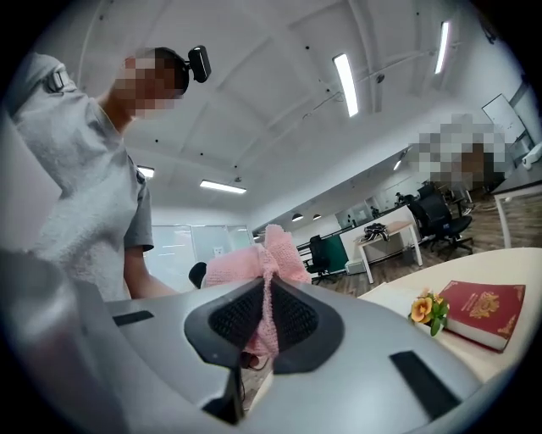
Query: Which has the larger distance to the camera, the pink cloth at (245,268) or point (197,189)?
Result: point (197,189)
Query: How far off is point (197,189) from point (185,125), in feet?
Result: 6 ft
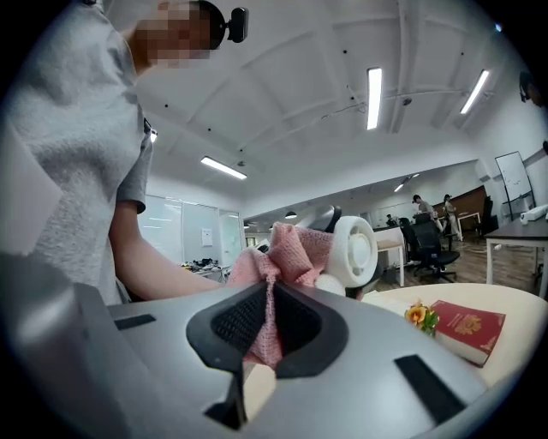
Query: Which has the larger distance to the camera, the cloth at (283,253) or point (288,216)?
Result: point (288,216)
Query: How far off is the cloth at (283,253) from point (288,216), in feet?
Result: 17 ft
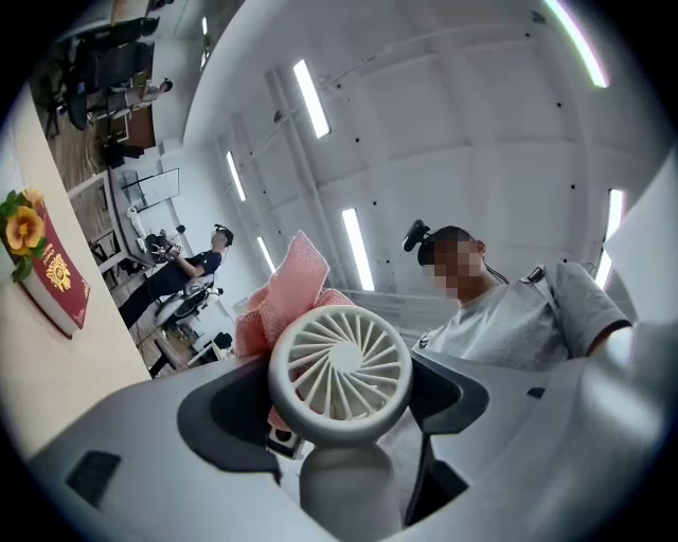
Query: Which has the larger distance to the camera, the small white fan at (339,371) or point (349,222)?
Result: point (349,222)
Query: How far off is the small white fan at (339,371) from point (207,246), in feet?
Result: 17 ft
